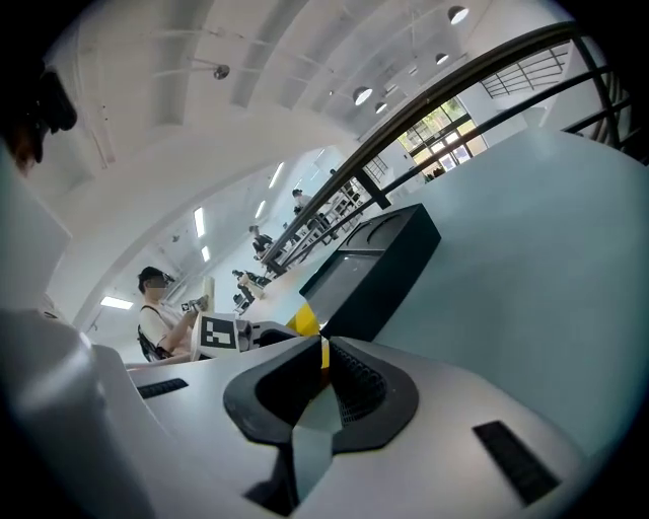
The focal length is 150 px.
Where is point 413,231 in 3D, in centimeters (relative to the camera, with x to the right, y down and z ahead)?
(14.1, -4.6, 22.5)

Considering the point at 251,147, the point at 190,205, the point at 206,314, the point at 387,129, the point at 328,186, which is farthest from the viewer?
the point at 251,147

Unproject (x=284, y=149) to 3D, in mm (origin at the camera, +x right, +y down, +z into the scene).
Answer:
(-826, -2246, 2666)

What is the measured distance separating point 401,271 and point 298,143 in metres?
3.92

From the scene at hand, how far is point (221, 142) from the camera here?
1.79m

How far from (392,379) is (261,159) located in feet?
10.03

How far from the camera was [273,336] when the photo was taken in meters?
0.27

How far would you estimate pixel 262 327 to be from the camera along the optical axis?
26.9 cm

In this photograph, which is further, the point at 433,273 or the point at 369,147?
the point at 369,147

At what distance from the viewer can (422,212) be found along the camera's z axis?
0.23 metres

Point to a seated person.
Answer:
(163, 309)

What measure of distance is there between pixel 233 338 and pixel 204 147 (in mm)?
2787

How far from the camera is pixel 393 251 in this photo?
218mm

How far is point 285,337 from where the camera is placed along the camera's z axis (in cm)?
27.9

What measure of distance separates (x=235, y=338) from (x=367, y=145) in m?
0.81

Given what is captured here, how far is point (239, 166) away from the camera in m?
1.97

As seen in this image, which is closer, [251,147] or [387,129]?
[387,129]

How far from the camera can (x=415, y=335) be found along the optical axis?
16.6 centimetres
